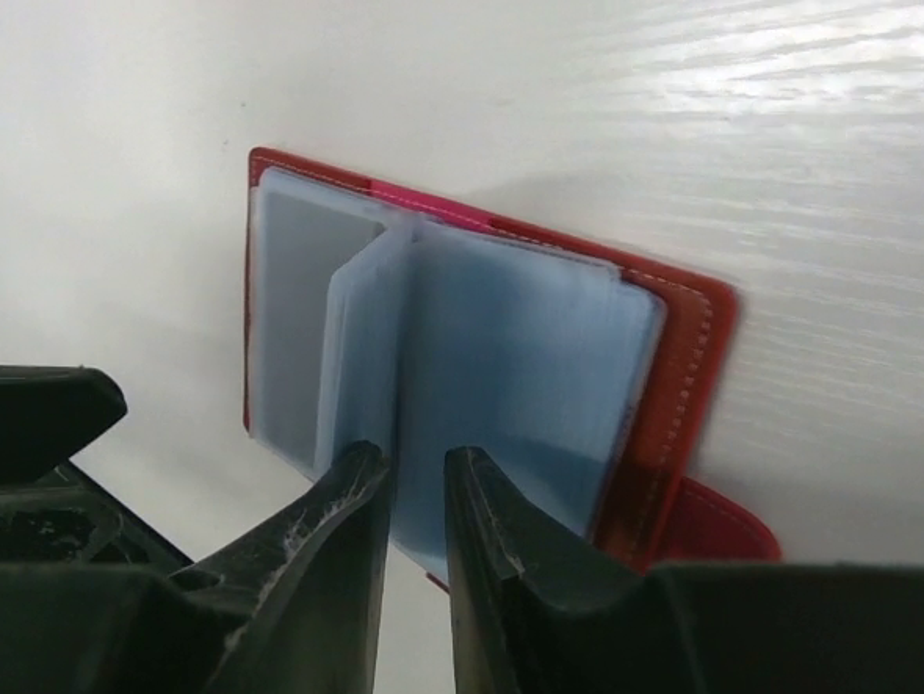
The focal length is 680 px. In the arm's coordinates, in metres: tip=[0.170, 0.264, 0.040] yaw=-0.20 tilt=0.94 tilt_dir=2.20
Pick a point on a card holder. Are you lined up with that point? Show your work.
Card holder: at (453, 328)
Spot straight below the gripper: (493, 425)
Gap right in the image ≈ -0.014 m
Gap up in the image ≈ 0.023 m
Image right, in the arm's axes = (cos(yaw), sin(yaw)) = (cos(-0.20), sin(-0.20)) = (0.980, -0.199)
Image up, in the arm's axes = (-sin(yaw), cos(yaw)) = (0.199, 0.980)
Move = gap right × image right + gap up × image up = -0.014 × (0.980, -0.199) + 0.023 × (0.199, 0.980) = (-0.009, 0.025) m
New position = tip + move = (0.170, 0.264) + (-0.009, 0.025) = (0.161, 0.289) m
Distance to move = √((-0.009)² + 0.025²) = 0.027 m
Lined up (within 0.02 m)? 0.027 ≥ 0.02, so no
